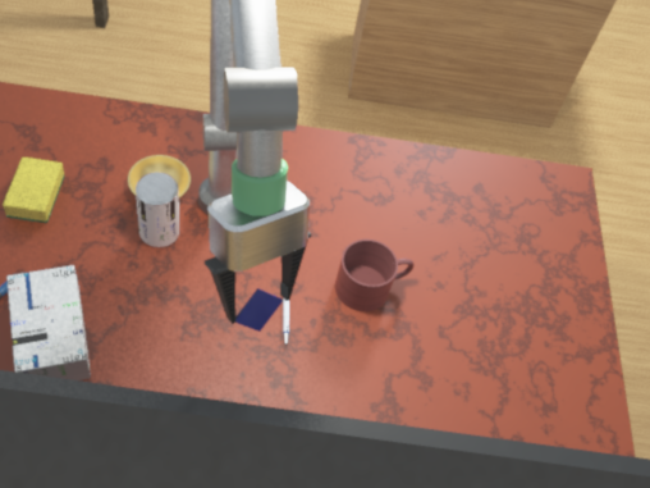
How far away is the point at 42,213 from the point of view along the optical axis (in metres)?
1.31

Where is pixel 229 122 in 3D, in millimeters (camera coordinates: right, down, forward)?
(-85, -109, 723)

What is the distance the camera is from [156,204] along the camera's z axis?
1.24 metres

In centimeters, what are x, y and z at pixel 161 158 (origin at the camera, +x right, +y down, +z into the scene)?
(-28.5, -15.0, 140.9)

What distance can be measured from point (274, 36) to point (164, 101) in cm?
192.7

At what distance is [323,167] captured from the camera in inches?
58.55

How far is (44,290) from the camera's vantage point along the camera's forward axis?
1.19 meters

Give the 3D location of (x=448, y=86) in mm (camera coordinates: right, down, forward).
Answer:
(399, -509, 2641)

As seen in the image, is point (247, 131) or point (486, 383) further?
point (486, 383)

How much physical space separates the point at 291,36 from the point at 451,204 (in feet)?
5.16

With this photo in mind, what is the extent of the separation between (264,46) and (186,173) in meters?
0.69

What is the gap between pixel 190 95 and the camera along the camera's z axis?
2.63 meters

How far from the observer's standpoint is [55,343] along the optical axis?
3.764 feet

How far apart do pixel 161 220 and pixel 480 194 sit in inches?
23.20

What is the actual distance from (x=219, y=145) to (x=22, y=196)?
0.35 m

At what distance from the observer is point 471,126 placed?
107.15 inches

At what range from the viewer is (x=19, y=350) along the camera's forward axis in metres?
1.13

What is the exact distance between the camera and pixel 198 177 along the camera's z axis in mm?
1435

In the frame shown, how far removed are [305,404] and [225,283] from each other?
1.411 ft
